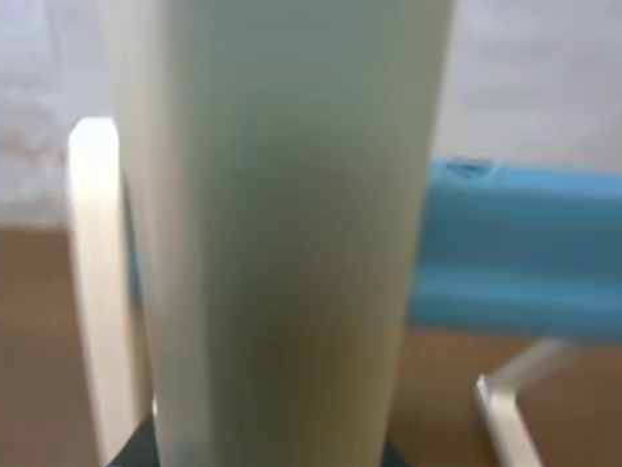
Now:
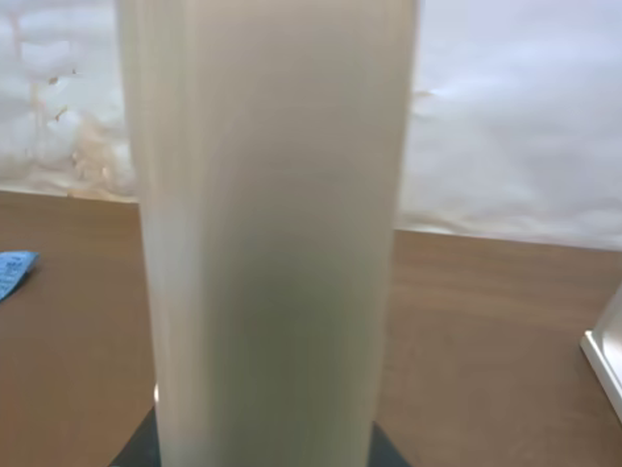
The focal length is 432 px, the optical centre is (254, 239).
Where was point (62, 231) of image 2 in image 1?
out of view
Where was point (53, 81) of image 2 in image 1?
out of view
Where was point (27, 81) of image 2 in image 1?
out of view
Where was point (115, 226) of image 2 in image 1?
out of view
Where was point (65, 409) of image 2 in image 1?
out of view
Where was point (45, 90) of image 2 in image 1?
out of view
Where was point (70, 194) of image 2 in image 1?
out of view
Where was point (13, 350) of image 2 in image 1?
out of view
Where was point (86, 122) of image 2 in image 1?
out of view
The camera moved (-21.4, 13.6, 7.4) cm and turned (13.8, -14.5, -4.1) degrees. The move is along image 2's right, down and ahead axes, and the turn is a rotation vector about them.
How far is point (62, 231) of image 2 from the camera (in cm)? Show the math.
Same point in image 1: out of view, so can't triangulate
Estimated depth ≈ 51.9 cm
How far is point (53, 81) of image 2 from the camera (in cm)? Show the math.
Same point in image 1: out of view, so can't triangulate
Estimated depth ≈ 56.8 cm
